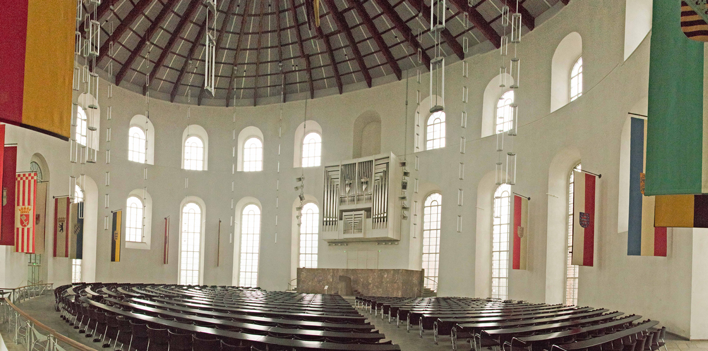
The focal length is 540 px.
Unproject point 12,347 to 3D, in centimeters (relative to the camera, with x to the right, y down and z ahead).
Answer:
(-427, 216, 674)

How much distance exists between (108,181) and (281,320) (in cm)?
2069

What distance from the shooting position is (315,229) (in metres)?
29.6

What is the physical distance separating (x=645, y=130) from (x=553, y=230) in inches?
316

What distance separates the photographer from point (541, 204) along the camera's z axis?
19703 mm

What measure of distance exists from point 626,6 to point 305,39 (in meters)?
15.5

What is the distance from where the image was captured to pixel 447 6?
21.7 m

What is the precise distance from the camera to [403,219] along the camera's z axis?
84.0 ft

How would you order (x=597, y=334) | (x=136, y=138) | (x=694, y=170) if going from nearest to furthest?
(x=694, y=170) < (x=597, y=334) < (x=136, y=138)

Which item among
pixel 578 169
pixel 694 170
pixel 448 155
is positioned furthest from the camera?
pixel 448 155

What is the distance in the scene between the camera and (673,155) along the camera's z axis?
19.7 ft

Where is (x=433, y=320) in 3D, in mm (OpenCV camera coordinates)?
(1606, 2915, 10812)

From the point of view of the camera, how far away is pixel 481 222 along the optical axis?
23.1m

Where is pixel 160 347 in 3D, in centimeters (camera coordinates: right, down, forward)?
(-292, 260, 812)

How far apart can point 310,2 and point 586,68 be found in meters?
11.3

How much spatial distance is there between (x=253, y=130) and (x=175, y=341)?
24.7m

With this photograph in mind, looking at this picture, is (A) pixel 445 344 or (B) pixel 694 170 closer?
(B) pixel 694 170

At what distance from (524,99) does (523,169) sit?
9.35ft

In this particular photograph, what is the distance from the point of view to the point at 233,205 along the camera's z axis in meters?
30.5

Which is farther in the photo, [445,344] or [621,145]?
[621,145]

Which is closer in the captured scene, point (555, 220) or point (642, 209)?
point (642, 209)

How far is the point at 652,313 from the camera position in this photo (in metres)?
12.8

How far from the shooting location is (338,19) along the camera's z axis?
80.5ft
